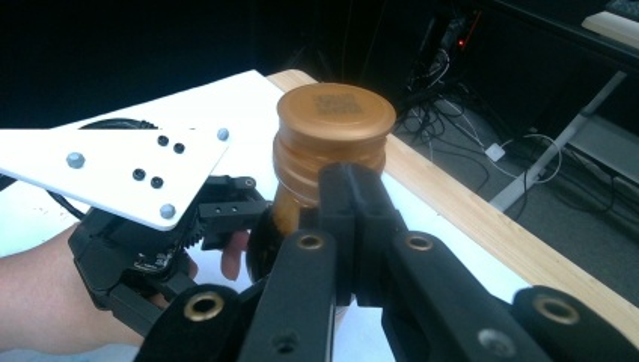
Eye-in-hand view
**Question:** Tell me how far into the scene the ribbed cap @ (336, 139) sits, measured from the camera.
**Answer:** 9.4cm

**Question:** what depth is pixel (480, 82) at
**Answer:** 169.4cm

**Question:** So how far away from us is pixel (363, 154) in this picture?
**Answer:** 9.9cm

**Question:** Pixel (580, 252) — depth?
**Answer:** 122.6cm

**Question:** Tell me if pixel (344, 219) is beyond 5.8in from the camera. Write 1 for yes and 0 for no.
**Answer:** 0

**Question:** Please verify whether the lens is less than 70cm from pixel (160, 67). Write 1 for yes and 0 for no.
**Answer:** 0

